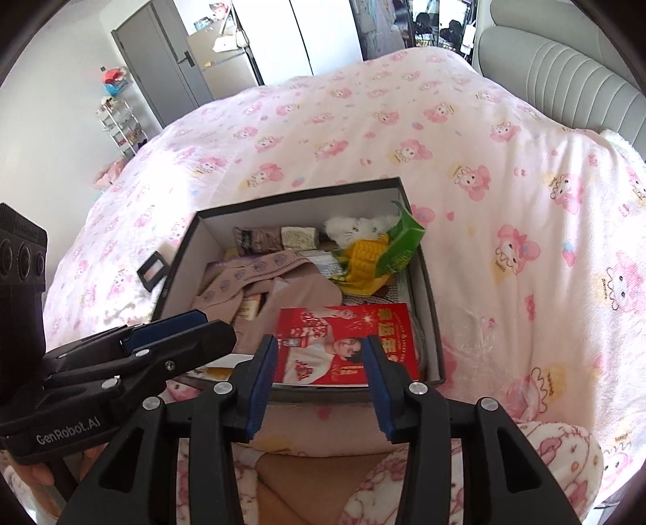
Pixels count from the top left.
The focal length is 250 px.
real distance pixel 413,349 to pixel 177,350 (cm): 19.3
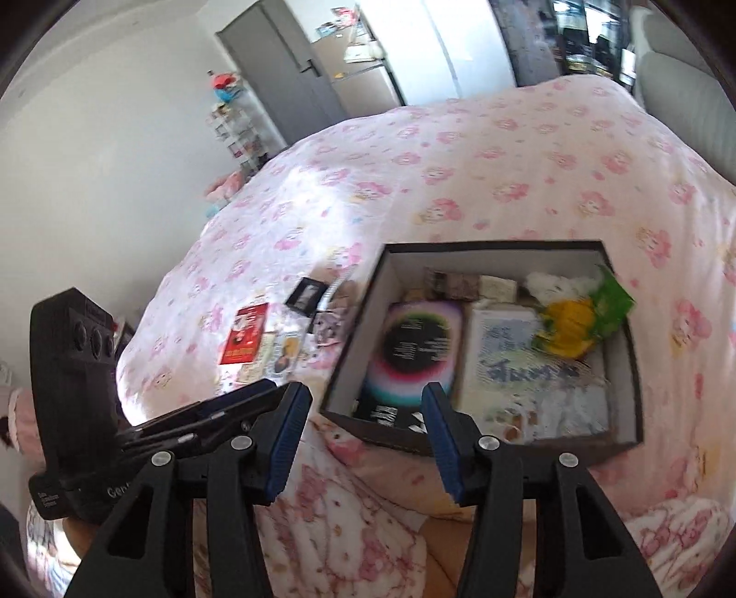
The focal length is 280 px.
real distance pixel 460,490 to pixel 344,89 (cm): 233.9
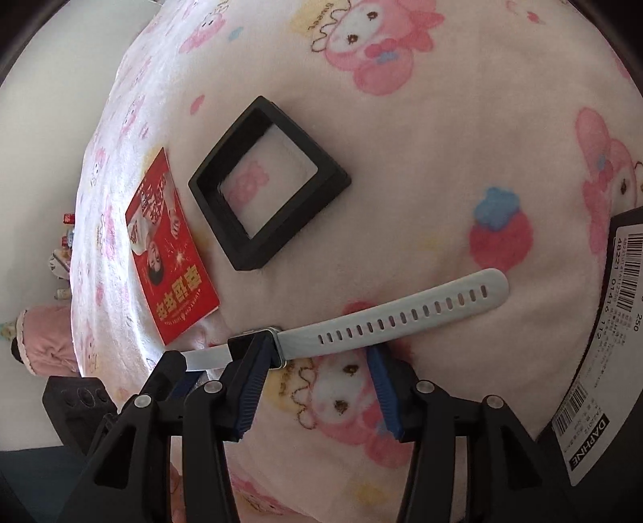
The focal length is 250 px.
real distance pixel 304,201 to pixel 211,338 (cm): 10.6
